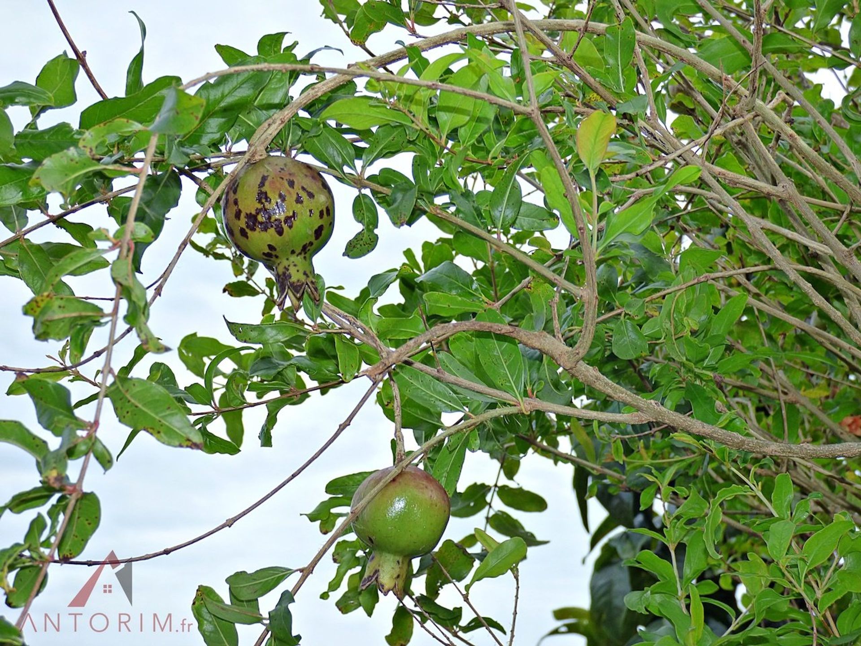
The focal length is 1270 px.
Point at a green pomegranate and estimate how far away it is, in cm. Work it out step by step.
Position in the image: (280, 221)
Edge pixels: (264, 158), (301, 302)
Size in pixels = √((301 - 264)² + (302 - 158)²) = 149 px
Real size ≈ 8.7 cm
Distance = focal length × real size / size in pixels = 1270 × 8.7 / 149 = 74.2 cm
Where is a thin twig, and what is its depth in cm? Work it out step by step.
Position in the image: (102, 389)
Edge pixels: (22, 627), (157, 138)
Size in pixels = √((157 - 22)² + (627 - 138)²) = 507 px
Real size ≈ 24.4 cm
Distance = focal length × real size / size in pixels = 1270 × 24.4 / 507 = 61.1 cm
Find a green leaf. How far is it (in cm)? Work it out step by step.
Position in the image: (130, 105)
Edge pixels: (79, 124), (182, 82)
Size in pixels = √((182 - 79)² + (124 - 82)²) = 111 px
Real size ≈ 6.5 cm
Distance = focal length × real size / size in pixels = 1270 × 6.5 / 111 = 74.4 cm
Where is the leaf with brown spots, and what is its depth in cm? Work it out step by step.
Position in the image: (152, 412)
Edge pixels: (111, 384), (202, 444)
Size in pixels = √((202 - 111)² + (444 - 384)²) = 109 px
Real size ≈ 5.4 cm
Distance = focal length × real size / size in pixels = 1270 × 5.4 / 109 = 62.9 cm
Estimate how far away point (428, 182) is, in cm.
87.2
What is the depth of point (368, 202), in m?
0.868
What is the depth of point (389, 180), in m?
0.892
